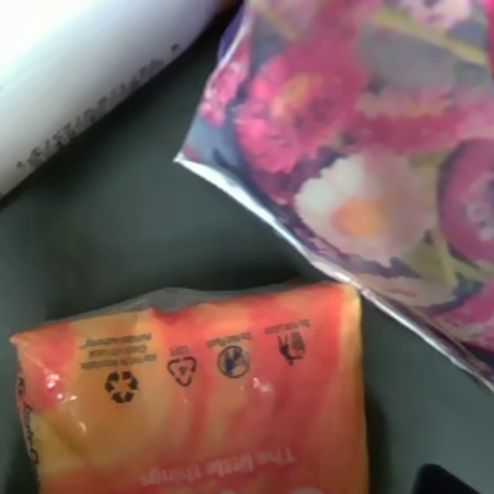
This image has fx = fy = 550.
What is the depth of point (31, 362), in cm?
8.4
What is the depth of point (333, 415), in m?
0.087
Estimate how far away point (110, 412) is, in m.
0.085
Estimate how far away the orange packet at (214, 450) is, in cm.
8.8
